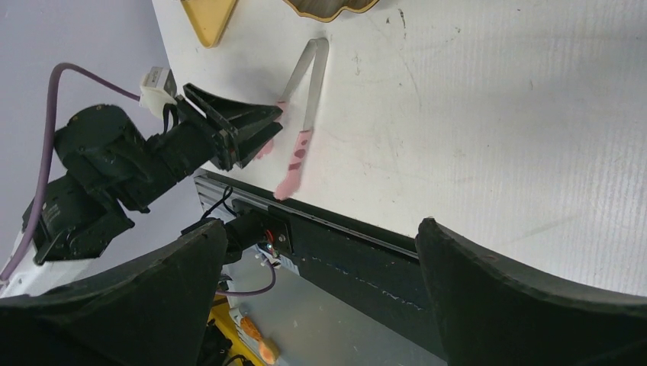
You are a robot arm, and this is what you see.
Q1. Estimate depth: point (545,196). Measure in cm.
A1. 26.7 cm

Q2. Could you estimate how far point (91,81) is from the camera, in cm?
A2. 67.6 cm

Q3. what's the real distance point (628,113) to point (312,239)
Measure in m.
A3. 0.418 m

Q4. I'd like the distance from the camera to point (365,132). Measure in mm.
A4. 384 mm

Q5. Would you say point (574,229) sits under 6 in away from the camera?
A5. no

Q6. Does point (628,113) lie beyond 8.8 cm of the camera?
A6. yes

